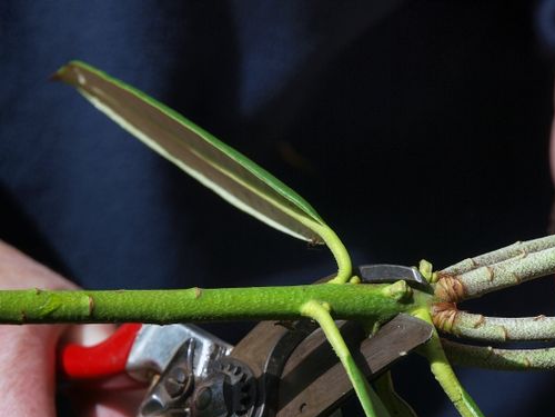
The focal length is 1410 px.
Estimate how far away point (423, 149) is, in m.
0.56
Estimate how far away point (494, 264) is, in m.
0.41
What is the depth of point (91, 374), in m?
0.48
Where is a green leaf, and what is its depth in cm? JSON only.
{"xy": [197, 152], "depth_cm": 42.7}
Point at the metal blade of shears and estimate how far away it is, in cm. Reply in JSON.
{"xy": [323, 381], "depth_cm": 41.2}
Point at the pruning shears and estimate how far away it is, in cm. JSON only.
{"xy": [219, 415], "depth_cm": 42.7}
